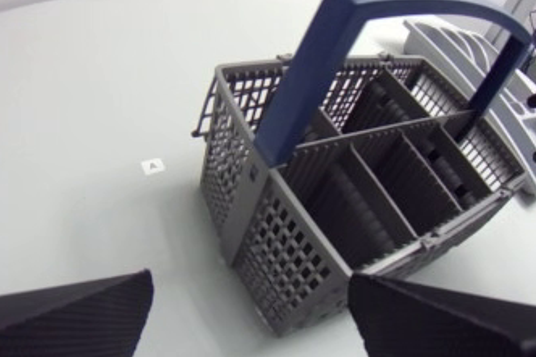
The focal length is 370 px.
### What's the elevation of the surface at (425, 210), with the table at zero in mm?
approx. 76 mm

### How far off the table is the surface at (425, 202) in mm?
approx. 80 mm

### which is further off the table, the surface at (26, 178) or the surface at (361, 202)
the surface at (361, 202)

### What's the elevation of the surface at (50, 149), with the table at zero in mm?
approx. 0 mm

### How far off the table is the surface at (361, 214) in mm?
approx. 77 mm

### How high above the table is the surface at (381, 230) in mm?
approx. 79 mm

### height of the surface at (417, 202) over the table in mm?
approx. 76 mm

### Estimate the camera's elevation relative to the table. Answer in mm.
approx. 246 mm

